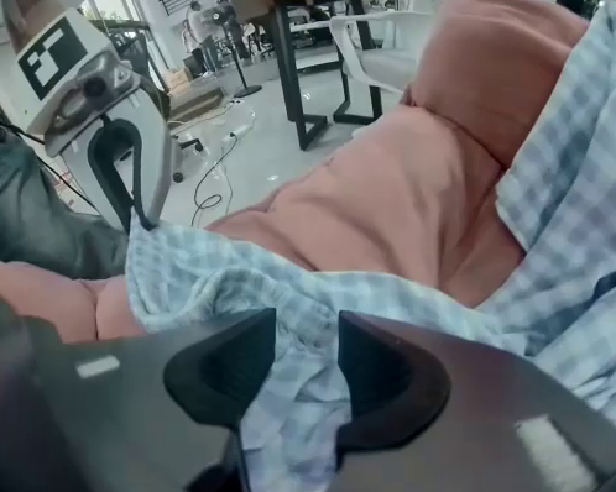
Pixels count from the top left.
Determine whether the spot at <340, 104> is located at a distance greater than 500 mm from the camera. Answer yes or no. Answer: yes
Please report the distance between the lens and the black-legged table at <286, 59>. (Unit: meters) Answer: 0.545
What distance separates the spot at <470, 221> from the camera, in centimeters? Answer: 12.3
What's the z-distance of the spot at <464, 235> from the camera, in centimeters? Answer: 12.7
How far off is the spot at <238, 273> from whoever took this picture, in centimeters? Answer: 13.4
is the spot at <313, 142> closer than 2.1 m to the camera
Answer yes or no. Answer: yes
